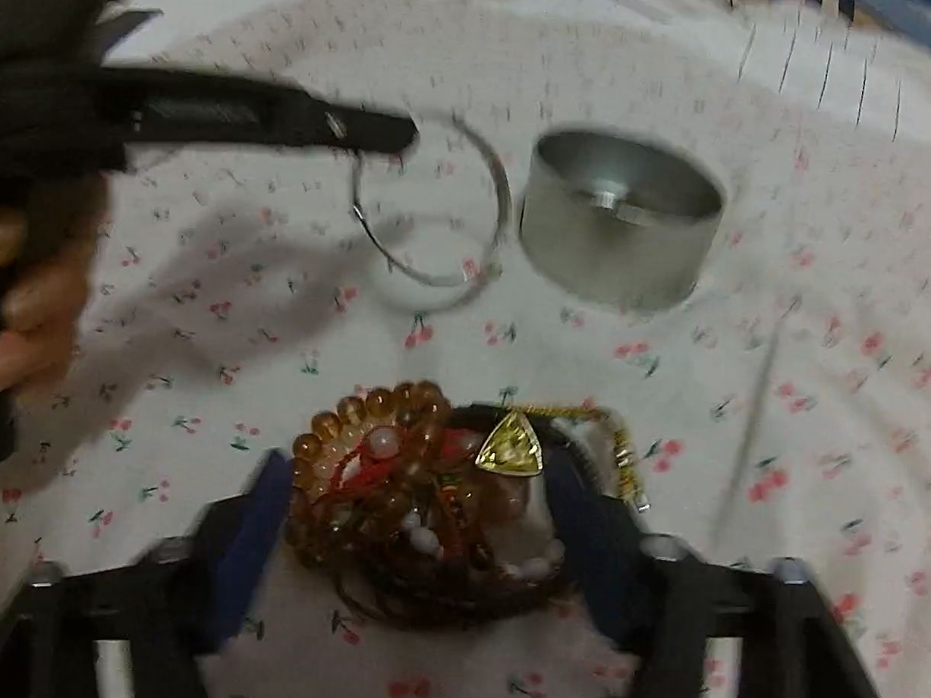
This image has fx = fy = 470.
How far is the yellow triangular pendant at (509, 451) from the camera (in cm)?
14.2
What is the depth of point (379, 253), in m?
0.234
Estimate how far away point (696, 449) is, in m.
0.149
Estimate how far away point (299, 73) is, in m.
0.425
